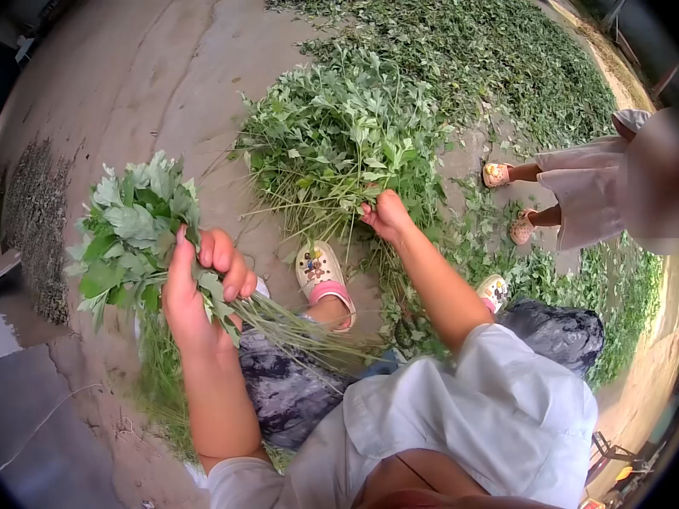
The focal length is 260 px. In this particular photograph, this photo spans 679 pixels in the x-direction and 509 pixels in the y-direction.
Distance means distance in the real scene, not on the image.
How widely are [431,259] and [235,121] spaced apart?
0.717m

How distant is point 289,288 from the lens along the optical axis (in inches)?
28.71

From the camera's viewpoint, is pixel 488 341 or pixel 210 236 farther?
pixel 488 341

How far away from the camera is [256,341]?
34.8 cm

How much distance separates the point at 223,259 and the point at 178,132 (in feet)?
2.734

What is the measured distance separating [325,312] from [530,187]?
0.803m

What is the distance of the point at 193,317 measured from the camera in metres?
0.160

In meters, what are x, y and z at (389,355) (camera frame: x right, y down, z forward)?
(0.146, 0.290, 0.700)

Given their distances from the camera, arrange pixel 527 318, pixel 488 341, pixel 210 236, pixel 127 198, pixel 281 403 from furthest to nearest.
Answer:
pixel 527 318 > pixel 281 403 > pixel 488 341 > pixel 210 236 > pixel 127 198

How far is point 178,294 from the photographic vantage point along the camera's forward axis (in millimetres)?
154

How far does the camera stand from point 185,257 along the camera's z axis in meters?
0.157

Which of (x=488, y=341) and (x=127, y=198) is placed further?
(x=488, y=341)

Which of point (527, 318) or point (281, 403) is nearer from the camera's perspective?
point (281, 403)

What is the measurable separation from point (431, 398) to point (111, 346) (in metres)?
1.133

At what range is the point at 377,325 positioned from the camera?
28.80 inches

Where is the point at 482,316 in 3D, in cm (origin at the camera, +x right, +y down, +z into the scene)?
(21.0, 9.1, 33.4)

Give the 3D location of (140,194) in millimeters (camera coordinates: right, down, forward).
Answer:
(-140, -42, 141)

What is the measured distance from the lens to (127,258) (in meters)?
0.133

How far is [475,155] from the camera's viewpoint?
724 millimetres

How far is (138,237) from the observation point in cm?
13.8

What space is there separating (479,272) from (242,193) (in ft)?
2.459

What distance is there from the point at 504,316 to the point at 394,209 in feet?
1.258

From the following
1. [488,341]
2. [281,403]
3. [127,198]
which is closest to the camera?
[127,198]
